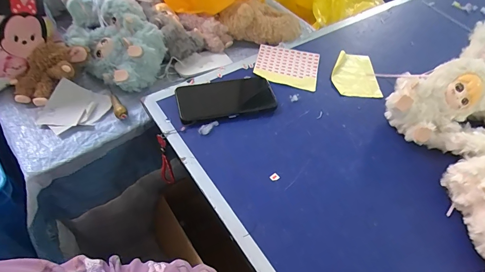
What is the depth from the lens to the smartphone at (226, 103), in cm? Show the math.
Edges: (177, 106), (271, 89)
Real size parallel to the image plane: about 16.6 cm
Apparent size = sqrt((271 - 177)^2 + (106 - 89)^2) = 96 px
Focal length: about 310 px
Depth = focal length * real size / apparent size = 310 * 16.6 / 96 = 53.6 cm
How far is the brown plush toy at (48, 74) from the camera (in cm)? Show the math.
Edges: (62, 42), (19, 102)
Real size parallel to the image plane: about 12.9 cm
Apparent size = sqrt((62 - 19)^2 + (102 - 42)^2) = 74 px
Depth = focal length * real size / apparent size = 310 * 12.9 / 74 = 54.0 cm
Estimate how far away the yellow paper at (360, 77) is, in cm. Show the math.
Edges: (330, 79), (377, 79)
Real size parallel to the image plane: about 9.0 cm
Apparent size = 377 - 330 = 47 px
Depth = focal length * real size / apparent size = 310 * 9.0 / 47 = 59.4 cm
